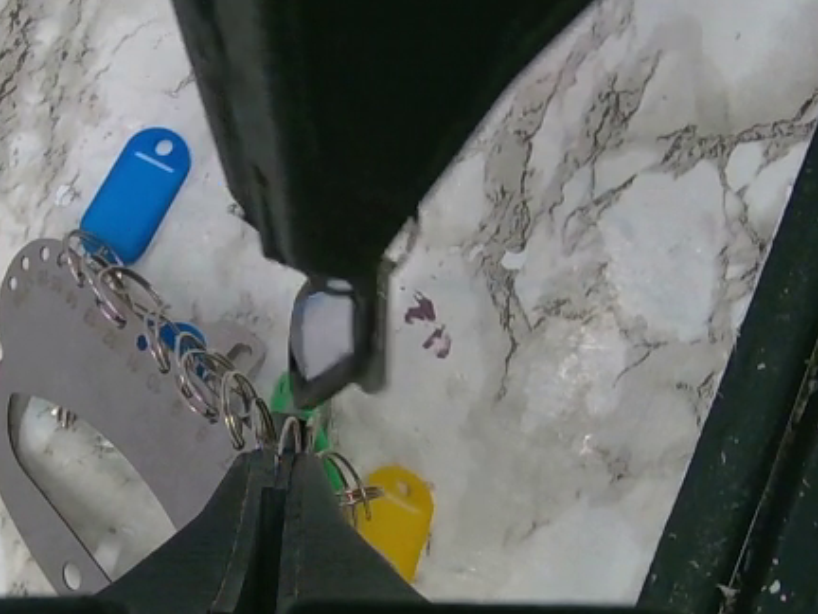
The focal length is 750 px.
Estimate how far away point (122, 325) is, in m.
0.191
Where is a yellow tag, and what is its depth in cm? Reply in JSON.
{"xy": [394, 529], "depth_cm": 20.9}
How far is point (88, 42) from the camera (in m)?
0.250
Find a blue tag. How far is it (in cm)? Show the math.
Position in the image: (125, 215)
Edges: (108, 173), (167, 208)
Size in pixels = sqrt((167 - 108)^2 + (208 - 173)^2) = 69 px
Actual size: about 2.3 cm
Depth = focal length * actual size / size in pixels = 750 * 2.3 / 69 = 25.0 cm
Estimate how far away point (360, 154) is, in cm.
7.4
